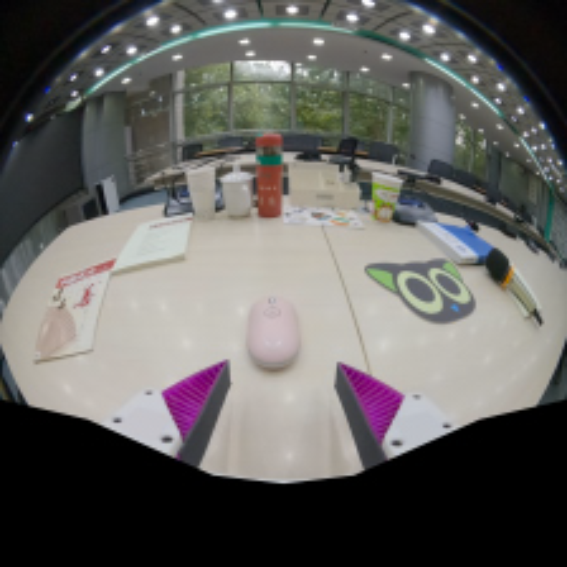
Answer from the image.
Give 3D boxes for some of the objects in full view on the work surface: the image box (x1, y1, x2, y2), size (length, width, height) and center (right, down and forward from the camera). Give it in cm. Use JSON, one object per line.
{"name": "pink computer mouse", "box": [248, 296, 299, 370], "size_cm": [9.1, 5.7, 3.0], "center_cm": [-1.2, 5.7, 25.0]}

